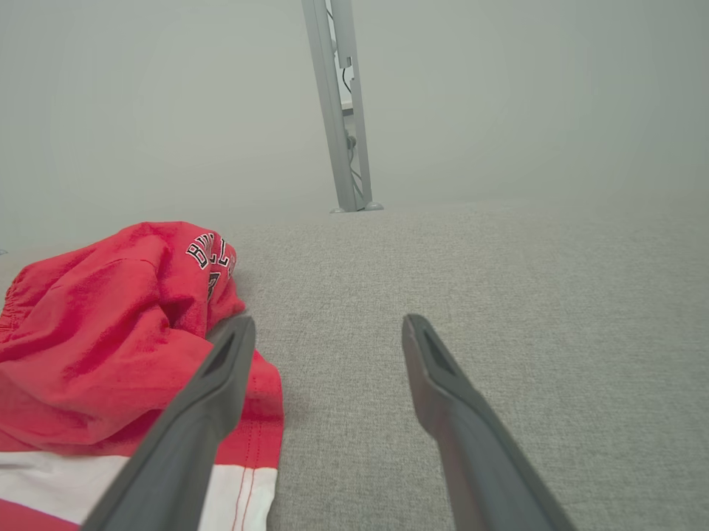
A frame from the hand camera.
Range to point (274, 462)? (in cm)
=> Approx. 18.3 centimetres
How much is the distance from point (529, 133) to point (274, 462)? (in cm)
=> Approx. 68.4 centimetres
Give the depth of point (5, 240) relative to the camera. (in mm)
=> Approx. 873 millimetres
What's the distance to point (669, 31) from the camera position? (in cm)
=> Approx. 56.5 centimetres
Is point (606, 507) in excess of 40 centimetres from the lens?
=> No
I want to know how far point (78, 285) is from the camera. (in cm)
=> Approx. 23.4 centimetres
